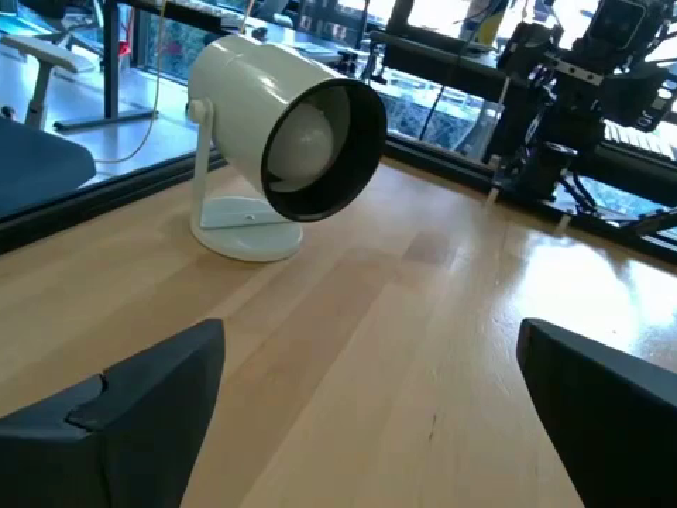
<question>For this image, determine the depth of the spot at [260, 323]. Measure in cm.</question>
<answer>32.3</answer>
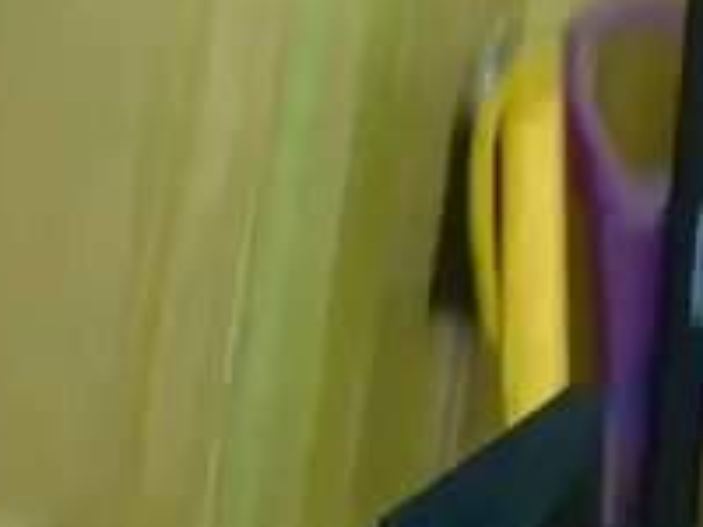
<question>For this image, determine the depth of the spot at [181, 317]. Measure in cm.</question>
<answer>21.3</answer>
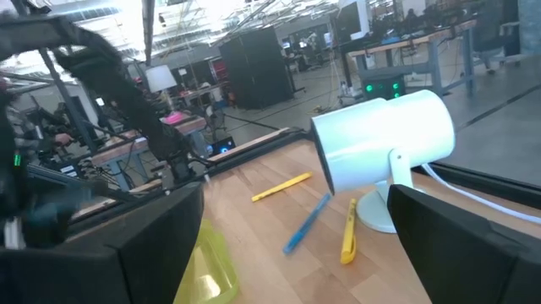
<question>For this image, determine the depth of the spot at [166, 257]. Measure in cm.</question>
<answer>7.7</answer>
